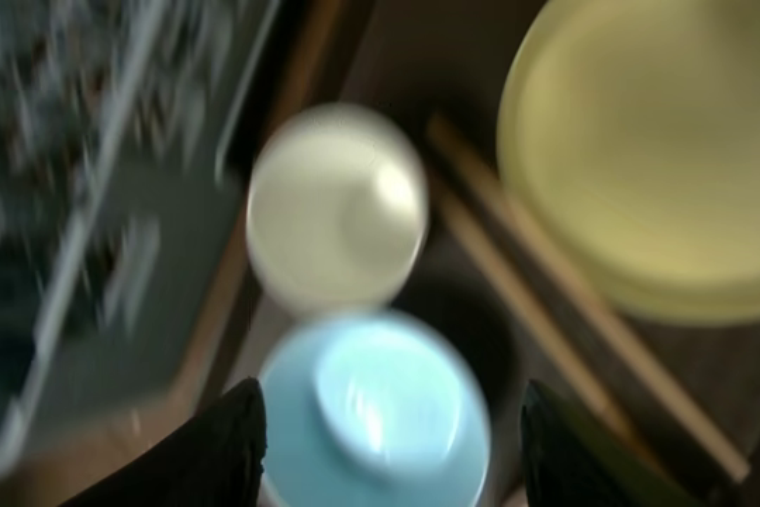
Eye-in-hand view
Q: Lining up with the yellow plate @ (670, 119) — what's the left/right and up/down move for the gripper? (Unit: millimetres)
A: Right: 145 mm; up: 36 mm.
Q: Lining up with the light blue bowl @ (327, 471) — what's the left/right and up/down move for the gripper? (Unit: millimetres)
A: Left: 35 mm; down: 152 mm.
Q: Report the distance the yellow plate @ (670, 119) lies ahead of the fingertips along the gripper's heading. (Unit: millimetres)
A: 170 mm.
Q: how far the thin wooden chopstick @ (505, 206) from gripper fingers
(Unit: millimetres)
A: 180 mm.
